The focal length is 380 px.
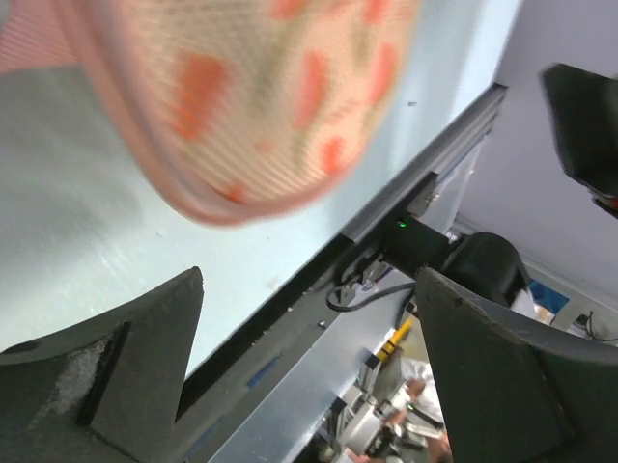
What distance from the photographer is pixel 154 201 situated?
166mm

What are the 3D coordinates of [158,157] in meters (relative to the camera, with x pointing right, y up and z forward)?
(-0.042, 0.018, 0.102)

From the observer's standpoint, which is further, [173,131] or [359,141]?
[359,141]

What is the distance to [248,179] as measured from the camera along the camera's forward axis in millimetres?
134

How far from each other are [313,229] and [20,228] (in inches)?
8.04

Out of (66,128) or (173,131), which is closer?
(173,131)

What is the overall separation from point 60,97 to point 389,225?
34.9 centimetres

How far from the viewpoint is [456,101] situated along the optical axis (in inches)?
16.63

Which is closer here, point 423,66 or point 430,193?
point 423,66

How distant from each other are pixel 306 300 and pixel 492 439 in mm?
281

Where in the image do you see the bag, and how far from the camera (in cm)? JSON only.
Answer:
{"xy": [252, 87], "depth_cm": 11.3}

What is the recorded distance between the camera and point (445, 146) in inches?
18.91

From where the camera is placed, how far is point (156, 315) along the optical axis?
0.343 ft

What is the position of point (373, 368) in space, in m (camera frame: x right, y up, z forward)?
(0.131, -0.307, 0.797)

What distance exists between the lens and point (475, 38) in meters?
0.37

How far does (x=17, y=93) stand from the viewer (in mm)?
110

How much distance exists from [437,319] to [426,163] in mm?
361

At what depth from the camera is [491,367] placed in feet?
0.28
